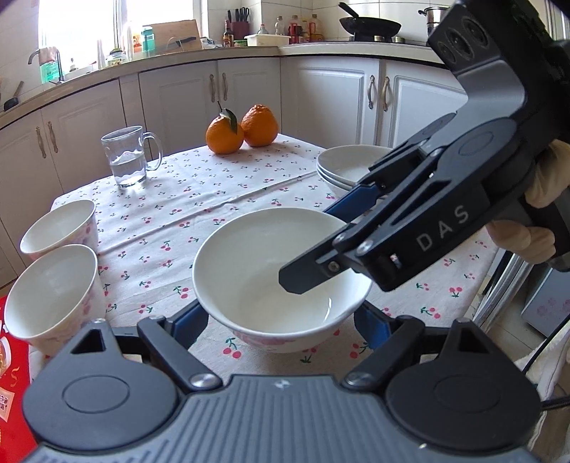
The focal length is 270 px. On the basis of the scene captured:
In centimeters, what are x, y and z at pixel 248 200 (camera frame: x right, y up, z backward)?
(-4.6, 5.3, -35.4)

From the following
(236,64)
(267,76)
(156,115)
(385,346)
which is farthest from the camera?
(267,76)

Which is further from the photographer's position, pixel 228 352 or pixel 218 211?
pixel 218 211

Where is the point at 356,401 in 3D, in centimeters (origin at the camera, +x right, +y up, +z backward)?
(1.6, -3.6, -4.9)

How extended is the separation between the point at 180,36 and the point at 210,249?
165.0 centimetres

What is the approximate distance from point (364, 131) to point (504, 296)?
83.2cm

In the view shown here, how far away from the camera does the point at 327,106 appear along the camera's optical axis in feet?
3.692

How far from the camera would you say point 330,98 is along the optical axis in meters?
1.084

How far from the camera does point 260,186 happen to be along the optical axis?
0.388 m

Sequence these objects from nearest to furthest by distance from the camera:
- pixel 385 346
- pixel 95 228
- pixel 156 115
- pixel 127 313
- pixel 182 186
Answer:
pixel 385 346
pixel 127 313
pixel 95 228
pixel 182 186
pixel 156 115

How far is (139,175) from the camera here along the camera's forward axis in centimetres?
41.2

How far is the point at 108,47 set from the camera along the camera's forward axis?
963 millimetres

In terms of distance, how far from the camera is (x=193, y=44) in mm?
1212

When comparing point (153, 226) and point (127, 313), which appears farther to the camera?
point (153, 226)

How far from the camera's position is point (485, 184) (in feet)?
0.198

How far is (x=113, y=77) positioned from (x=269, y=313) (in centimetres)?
113.0

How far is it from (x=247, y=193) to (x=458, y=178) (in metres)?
0.326

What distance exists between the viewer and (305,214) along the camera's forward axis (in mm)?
199

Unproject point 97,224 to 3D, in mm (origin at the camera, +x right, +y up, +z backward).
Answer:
(-265, 22, -315)

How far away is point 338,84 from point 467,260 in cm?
104.3

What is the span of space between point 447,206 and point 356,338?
0.144 m

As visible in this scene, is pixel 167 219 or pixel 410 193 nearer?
pixel 410 193

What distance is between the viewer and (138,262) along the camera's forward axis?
0.253 metres
